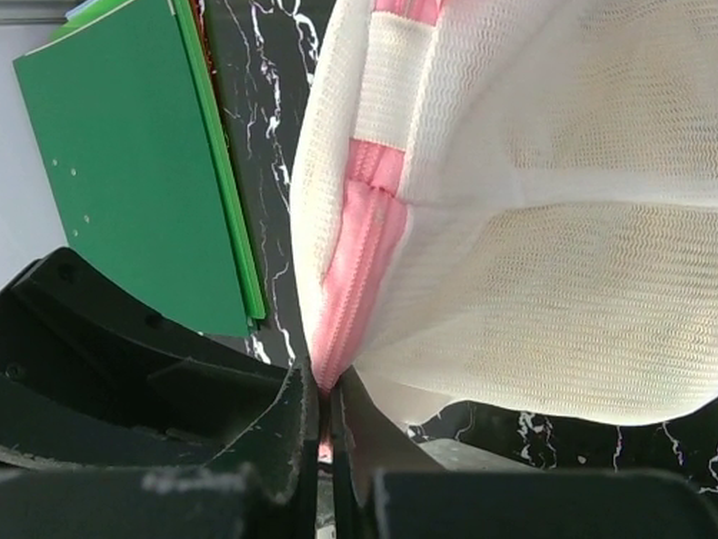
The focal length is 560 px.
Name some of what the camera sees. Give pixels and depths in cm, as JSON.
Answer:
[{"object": "laundry bag", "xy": [557, 233], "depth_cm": 19.2}]

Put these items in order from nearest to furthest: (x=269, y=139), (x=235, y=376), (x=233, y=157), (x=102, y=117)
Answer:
(x=235, y=376)
(x=269, y=139)
(x=233, y=157)
(x=102, y=117)

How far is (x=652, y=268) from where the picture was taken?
0.609 ft

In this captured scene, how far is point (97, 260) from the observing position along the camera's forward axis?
0.64 metres

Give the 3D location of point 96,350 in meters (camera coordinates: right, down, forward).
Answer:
(-0.086, 0.027, 0.179)

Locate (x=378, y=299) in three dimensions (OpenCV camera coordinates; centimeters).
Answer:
(0.4, 0.7, 12.8)

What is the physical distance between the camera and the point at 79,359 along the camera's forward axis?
0.593 ft

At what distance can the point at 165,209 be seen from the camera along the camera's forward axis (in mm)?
546

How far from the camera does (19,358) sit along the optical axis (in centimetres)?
16.5

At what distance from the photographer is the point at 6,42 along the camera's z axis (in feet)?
2.02

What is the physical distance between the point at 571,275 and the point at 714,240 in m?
0.04

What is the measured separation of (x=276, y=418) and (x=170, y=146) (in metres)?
0.47

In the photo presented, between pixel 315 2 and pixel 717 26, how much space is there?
0.806ft

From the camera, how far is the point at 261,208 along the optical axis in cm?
47.7

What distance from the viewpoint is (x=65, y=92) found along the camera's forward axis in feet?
1.89

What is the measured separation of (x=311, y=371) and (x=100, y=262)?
1.911 feet

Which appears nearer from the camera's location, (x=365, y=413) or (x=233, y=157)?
(x=365, y=413)

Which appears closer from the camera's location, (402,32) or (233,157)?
(402,32)
